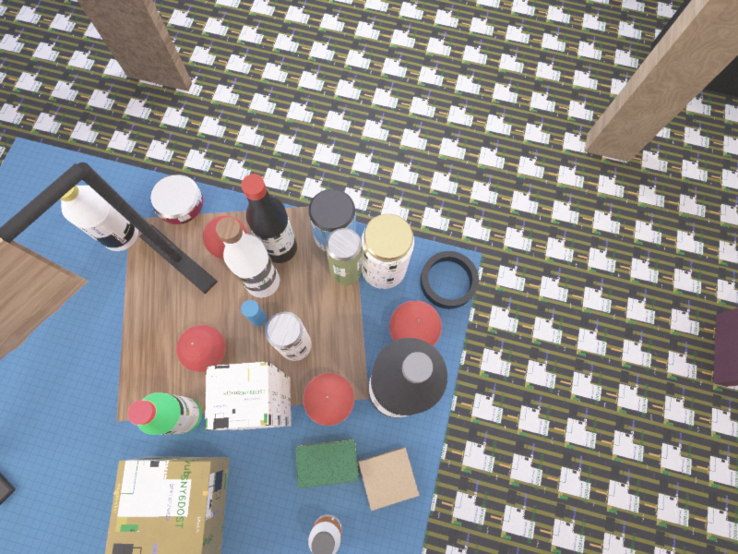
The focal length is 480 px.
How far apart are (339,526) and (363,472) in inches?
3.17

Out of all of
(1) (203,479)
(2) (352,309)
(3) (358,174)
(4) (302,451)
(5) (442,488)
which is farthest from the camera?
(3) (358,174)

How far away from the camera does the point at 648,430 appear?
1.649 m

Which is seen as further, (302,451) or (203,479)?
(302,451)

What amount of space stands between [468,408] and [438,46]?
60.54 inches

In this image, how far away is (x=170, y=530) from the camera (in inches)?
24.67

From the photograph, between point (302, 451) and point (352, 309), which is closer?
point (302, 451)

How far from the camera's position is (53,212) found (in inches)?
33.96

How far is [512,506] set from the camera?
61.77 inches

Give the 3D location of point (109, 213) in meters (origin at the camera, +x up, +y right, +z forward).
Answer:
(0.099, -0.408, 0.755)

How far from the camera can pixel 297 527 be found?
719 millimetres

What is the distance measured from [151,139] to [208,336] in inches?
59.44

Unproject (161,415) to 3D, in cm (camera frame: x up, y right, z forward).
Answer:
(-18.2, -27.3, 63.3)

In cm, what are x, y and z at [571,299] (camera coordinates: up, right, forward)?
(-8.4, 75.1, 178.3)

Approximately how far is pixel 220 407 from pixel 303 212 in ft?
1.332

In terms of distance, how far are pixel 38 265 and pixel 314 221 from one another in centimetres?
36.2

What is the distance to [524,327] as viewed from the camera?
5.735 ft

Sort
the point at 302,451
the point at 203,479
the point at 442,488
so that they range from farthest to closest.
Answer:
the point at 442,488 > the point at 302,451 > the point at 203,479

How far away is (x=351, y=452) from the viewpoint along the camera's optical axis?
2.347 ft

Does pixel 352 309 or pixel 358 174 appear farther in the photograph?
pixel 358 174

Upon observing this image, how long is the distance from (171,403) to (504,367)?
1.297 metres

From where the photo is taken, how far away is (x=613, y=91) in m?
2.064

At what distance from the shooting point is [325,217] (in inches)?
29.52
